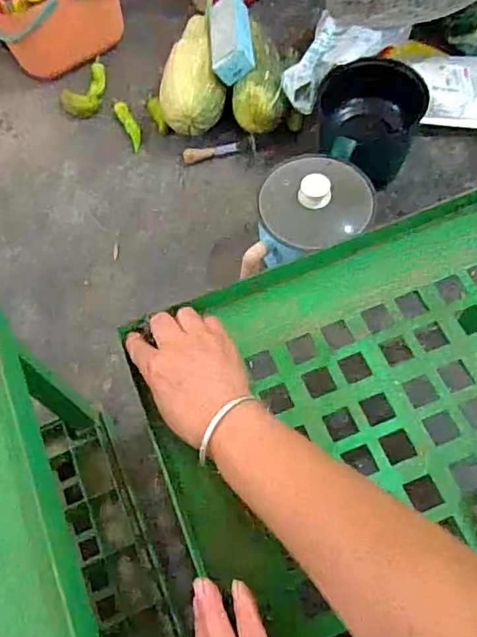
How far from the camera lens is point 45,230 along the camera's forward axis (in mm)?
971

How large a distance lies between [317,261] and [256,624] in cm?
31.6

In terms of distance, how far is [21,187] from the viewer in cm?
102.7

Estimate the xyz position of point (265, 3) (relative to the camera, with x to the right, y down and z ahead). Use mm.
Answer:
(58, -678, 1154)

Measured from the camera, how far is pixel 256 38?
1.013 meters

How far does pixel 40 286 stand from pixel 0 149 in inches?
14.99

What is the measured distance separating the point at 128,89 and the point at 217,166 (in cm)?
59.7

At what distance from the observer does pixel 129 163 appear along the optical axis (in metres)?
1.022

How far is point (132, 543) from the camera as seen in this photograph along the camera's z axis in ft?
2.215

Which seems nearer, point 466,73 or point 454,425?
point 454,425

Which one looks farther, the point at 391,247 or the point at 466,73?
the point at 466,73

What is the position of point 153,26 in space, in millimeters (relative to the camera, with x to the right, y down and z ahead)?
(-217, -740, 1349)

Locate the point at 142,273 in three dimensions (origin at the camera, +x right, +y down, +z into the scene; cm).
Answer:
(-16.6, -7.7, 89.9)

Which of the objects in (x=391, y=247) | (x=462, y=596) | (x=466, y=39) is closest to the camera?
(x=462, y=596)

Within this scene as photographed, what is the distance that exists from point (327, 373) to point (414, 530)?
0.668 feet

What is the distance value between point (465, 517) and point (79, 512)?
490 millimetres

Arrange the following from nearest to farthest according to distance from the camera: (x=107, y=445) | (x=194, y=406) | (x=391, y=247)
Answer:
(x=194, y=406) → (x=391, y=247) → (x=107, y=445)

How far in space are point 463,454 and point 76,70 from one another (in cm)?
110.5

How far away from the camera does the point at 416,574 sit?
0.839ft

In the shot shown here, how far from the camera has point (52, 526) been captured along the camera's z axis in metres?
0.372

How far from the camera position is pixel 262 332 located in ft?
1.590

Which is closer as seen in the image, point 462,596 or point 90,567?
point 462,596

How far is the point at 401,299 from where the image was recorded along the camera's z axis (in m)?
0.494
